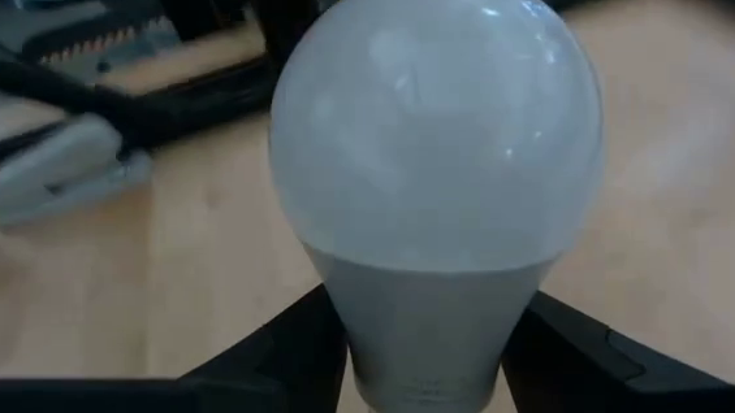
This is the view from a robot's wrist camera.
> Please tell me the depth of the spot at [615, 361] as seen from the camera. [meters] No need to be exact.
It's roughly 0.06 meters from the lens.
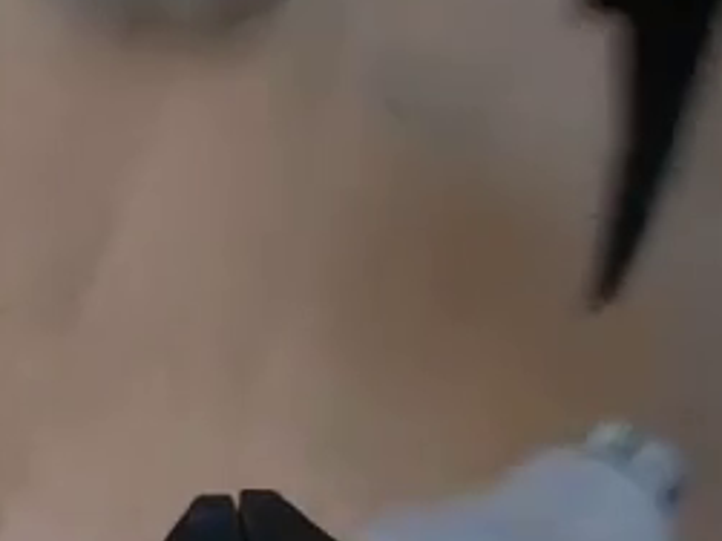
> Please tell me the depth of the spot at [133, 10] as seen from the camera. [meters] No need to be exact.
It's roughly 0.25 meters from the lens.
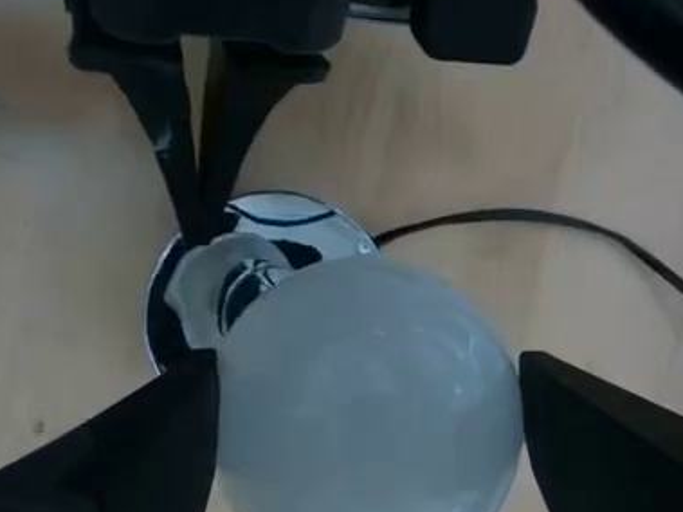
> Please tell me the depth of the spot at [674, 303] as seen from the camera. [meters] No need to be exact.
It's roughly 0.30 meters from the lens.
